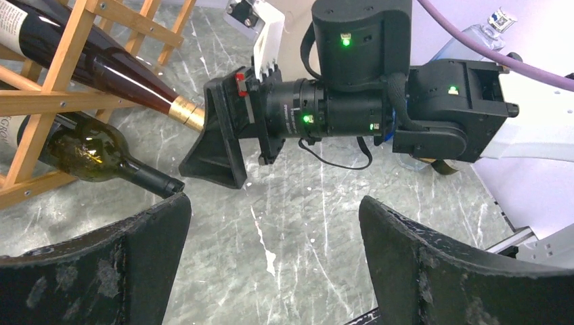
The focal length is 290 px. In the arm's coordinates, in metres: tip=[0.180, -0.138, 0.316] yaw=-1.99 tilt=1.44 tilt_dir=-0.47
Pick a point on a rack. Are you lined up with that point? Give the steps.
Rack: at (45, 99)
Going straight down, the gripper lands at: (197, 286)
Gap right in the picture ~ -0.184 m
Gap up in the picture ~ 0.127 m
Picture right, in the arm's axes = (cos(yaw), sin(yaw)) = (cos(-1.99), sin(-1.99)) = (-0.407, -0.913)
Picture up, in the arm's axes = (-sin(yaw), cos(yaw)) = (0.913, -0.407)
Move = gap right * picture right + gap up * picture up = -0.184 * (-0.407, -0.913) + 0.127 * (0.913, -0.407) = (0.191, 0.116) m
Target = tip + move = (0.180, -0.138) + (0.191, 0.116) = (0.371, -0.022) m
Length of the move = sqrt(0.191**2 + 0.116**2) = 0.223 m
Lined up (within 0.02 m)? 0.223 >= 0.02, so no
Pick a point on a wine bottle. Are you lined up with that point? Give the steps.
Wine bottle: at (108, 70)
Going straight down, the gripper lands at: (197, 286)
Gap right in the picture ~ -0.151 m
Gap up in the picture ~ 0.194 m
Picture right, in the arm's axes = (cos(yaw), sin(yaw)) = (cos(-1.99), sin(-1.99)) = (-0.407, -0.913)
Picture up, in the arm's axes = (-sin(yaw), cos(yaw)) = (0.913, -0.407)
Move = gap right * picture right + gap up * picture up = -0.151 * (-0.407, -0.913) + 0.194 * (0.913, -0.407) = (0.239, 0.059) m
Target = tip + move = (0.180, -0.138) + (0.239, 0.059) = (0.419, -0.079) m
Length of the move = sqrt(0.239**2 + 0.059**2) = 0.246 m
Lined up (within 0.02 m)? 0.246 >= 0.02, so no
